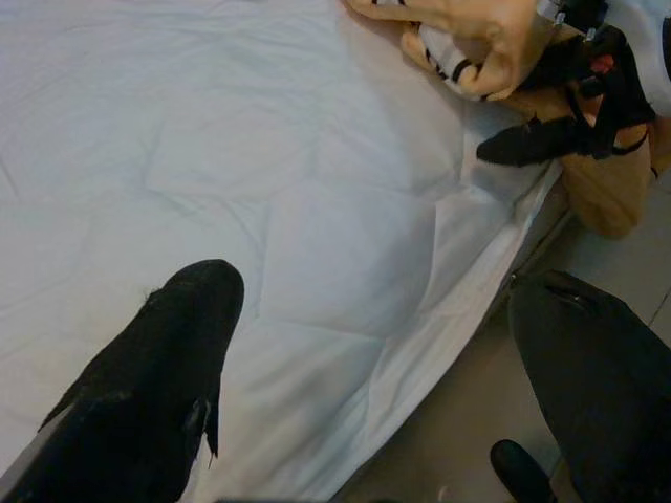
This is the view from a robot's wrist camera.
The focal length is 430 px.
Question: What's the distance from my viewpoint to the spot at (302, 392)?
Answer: about 26.1 centimeters

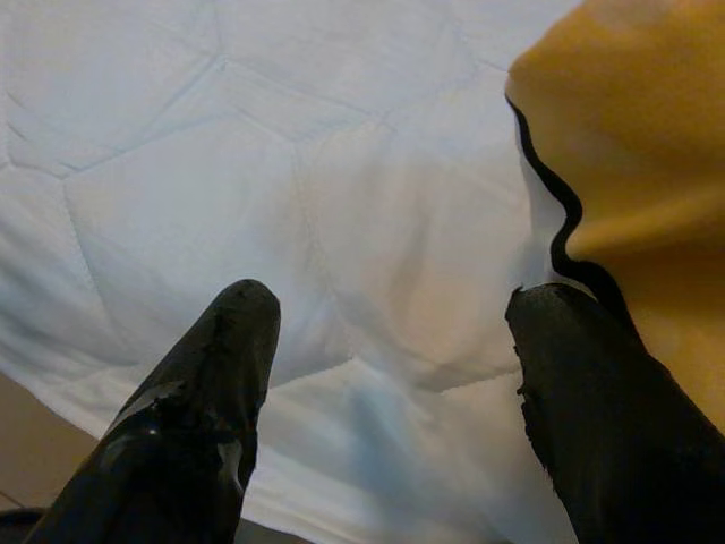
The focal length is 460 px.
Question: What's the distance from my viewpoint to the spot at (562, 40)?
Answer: about 8.0 centimeters

